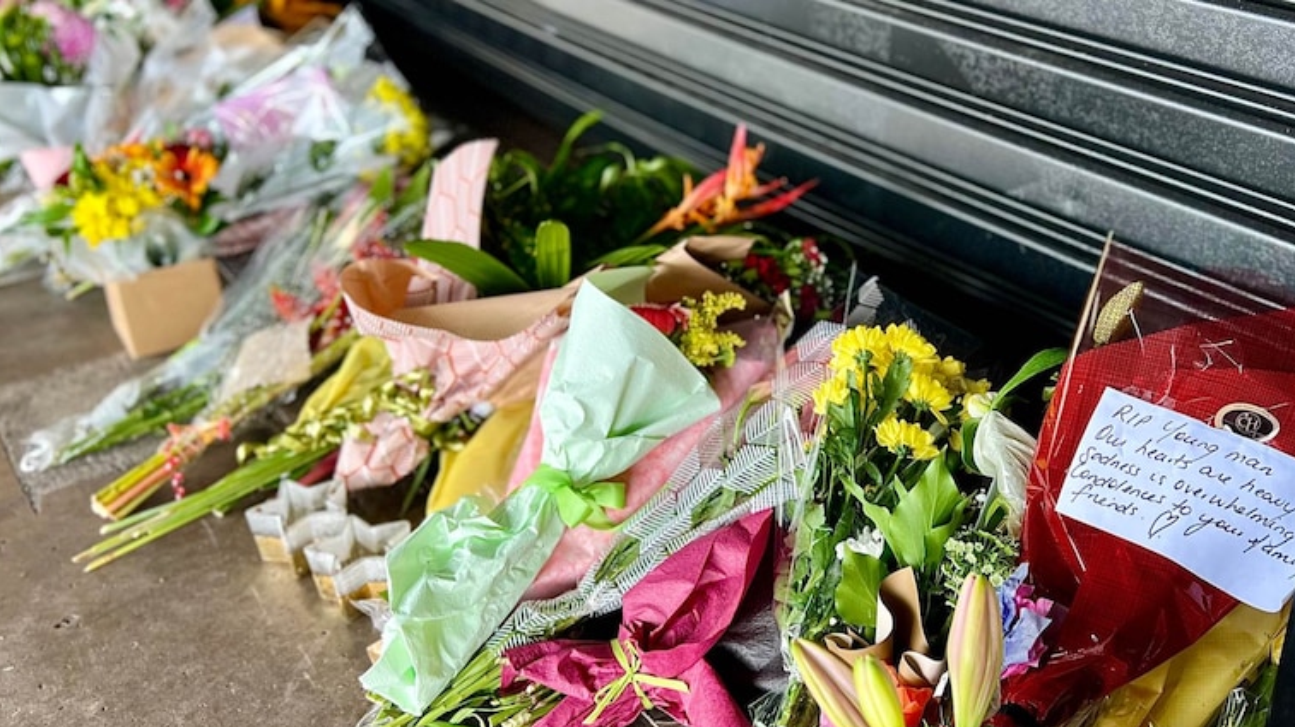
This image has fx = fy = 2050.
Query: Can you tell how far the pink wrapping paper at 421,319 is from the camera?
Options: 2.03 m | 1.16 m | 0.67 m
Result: 2.03 m
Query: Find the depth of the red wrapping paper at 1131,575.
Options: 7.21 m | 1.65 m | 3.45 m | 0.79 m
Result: 1.65 m
